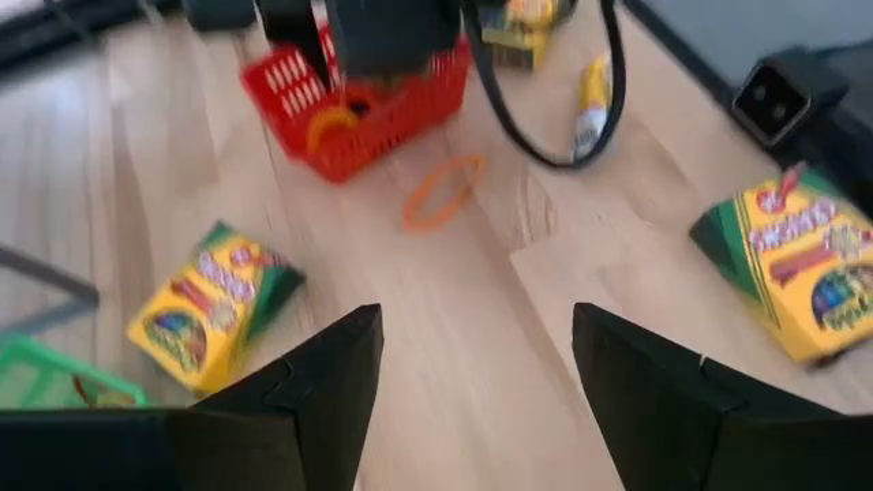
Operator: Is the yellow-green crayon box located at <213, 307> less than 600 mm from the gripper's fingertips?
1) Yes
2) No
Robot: 1) Yes
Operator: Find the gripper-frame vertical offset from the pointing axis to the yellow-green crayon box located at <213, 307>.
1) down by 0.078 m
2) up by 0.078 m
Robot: 1) down by 0.078 m
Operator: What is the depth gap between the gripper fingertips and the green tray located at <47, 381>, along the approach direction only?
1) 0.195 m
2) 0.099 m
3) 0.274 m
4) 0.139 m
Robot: 4) 0.139 m
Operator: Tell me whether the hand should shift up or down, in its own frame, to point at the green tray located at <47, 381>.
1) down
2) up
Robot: 1) down
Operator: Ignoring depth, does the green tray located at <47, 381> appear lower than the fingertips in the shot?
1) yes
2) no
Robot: 1) yes
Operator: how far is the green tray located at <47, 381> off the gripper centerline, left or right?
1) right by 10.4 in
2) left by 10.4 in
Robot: 2) left by 10.4 in
